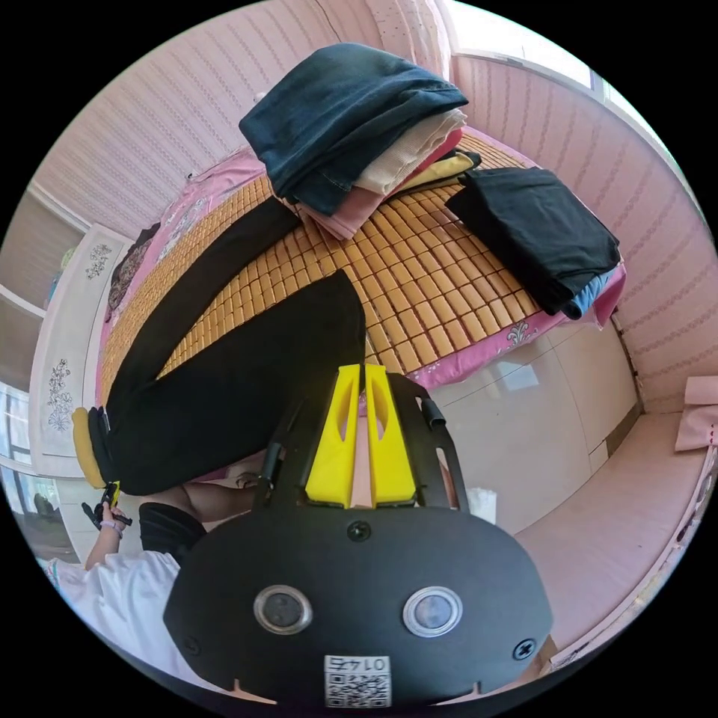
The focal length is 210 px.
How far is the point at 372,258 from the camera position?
0.33 m

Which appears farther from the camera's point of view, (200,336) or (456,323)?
(200,336)

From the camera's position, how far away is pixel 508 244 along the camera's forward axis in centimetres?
23.3

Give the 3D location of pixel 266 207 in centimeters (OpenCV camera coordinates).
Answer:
(-26.1, -43.9, 44.6)

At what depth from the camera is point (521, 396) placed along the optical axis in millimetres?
699

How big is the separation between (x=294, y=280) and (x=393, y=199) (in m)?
0.26

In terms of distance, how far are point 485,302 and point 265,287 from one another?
15.18 inches

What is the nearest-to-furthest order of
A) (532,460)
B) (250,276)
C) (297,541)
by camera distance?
1. (297,541)
2. (250,276)
3. (532,460)

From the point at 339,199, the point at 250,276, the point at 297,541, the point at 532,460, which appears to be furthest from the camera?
the point at 532,460

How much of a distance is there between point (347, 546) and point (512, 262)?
1.205ft

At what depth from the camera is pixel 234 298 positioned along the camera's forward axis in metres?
0.38

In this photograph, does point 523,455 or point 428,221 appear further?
point 523,455

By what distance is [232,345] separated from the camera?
0.35 metres

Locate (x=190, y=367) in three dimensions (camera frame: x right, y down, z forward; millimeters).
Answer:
(-366, 2, 363)

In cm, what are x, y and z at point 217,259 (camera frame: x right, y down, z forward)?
(-38.1, -28.4, 43.6)

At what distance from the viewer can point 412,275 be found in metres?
0.30

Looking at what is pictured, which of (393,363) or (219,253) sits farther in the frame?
(219,253)

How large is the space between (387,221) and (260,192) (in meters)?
0.50

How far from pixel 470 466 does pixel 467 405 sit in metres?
0.24

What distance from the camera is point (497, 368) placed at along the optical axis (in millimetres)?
748

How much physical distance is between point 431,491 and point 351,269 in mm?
341

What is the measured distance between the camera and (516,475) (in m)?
0.64

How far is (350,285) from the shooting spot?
12.58 inches
